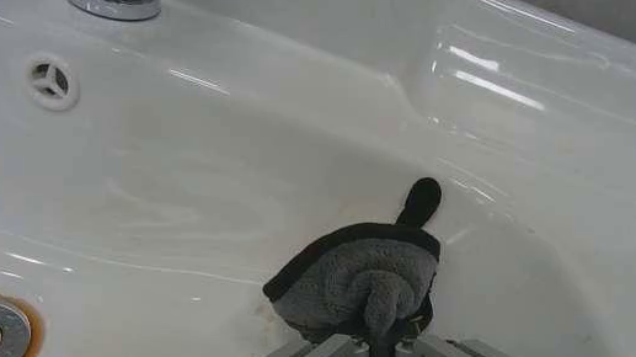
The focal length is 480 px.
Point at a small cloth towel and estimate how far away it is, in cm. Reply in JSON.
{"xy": [362, 280], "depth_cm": 19.5}
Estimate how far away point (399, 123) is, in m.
0.28
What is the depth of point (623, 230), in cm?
25.7
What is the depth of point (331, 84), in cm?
29.2
